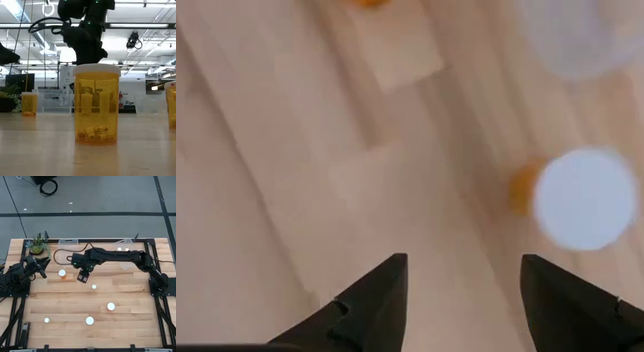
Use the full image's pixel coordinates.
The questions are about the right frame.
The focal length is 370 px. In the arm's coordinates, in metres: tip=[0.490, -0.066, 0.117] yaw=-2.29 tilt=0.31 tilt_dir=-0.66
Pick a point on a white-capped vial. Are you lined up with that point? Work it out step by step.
White-capped vial: at (585, 197)
Spot straight below the gripper: (455, 225)
Offset right in the picture ~ 0.055 m
Offset up in the picture ~ 0.019 m
Picture right, in the arm's axes = (cos(yaw), sin(yaw)) = (cos(-2.29), sin(-2.29)) = (-0.659, -0.752)
Picture up, in the arm's axes = (-sin(yaw), cos(yaw)) = (0.752, -0.659)
Move = offset right * picture right + offset up * picture up = 0.055 * (-0.659, -0.752) + 0.019 * (0.752, -0.659) = (-0.022, -0.054) m
Target = tip + move = (0.490, -0.066) + (-0.022, -0.054) = (0.468, -0.120) m
Distance to move = sqrt((-0.022)**2 + (-0.054)**2) = 0.058 m
Lined up (within 0.02 m)? 0.058 >= 0.02, so no
